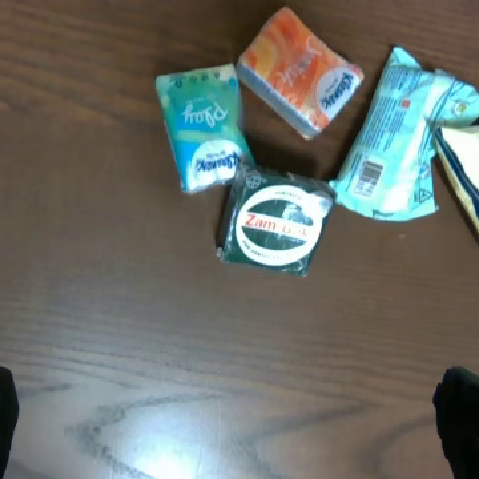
Q1. To put the orange pack where the teal packet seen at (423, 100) is, should it go right or left in the photo?
A. left
B. right
A1. B

Q2. The gripper's maximum opening is 30 mm. Is the orange pack too wide to go between the fingers?
A. No
B. Yes
A2. B

